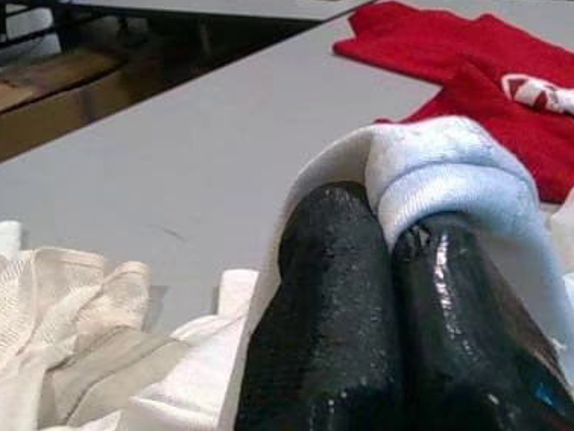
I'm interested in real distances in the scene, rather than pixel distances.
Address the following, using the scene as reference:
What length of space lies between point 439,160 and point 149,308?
34.3cm

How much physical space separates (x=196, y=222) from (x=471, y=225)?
0.41 m

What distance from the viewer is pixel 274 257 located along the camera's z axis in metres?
0.10

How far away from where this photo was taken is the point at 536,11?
0.85m

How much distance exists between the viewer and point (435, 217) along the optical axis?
0.08 m

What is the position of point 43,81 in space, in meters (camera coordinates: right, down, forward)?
(-0.509, -0.282, 1.296)

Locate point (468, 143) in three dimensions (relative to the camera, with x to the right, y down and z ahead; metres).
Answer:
(0.026, -0.010, 0.087)

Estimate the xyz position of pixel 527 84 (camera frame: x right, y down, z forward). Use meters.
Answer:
(0.229, -0.125, 0.563)

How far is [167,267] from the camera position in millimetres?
439

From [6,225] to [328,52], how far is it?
471 mm

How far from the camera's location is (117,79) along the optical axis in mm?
1302

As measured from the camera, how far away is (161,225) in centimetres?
48.7

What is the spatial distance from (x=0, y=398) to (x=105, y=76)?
1112mm

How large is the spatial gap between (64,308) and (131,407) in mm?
200

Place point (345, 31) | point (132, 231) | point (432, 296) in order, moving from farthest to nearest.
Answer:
point (345, 31)
point (132, 231)
point (432, 296)

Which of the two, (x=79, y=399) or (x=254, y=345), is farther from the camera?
(x=79, y=399)

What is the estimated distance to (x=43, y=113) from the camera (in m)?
1.21

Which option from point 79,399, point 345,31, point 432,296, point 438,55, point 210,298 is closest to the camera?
point 432,296

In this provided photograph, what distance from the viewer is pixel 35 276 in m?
0.41

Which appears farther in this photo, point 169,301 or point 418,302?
point 169,301

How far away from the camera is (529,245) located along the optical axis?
89 millimetres

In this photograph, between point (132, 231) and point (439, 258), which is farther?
point (132, 231)
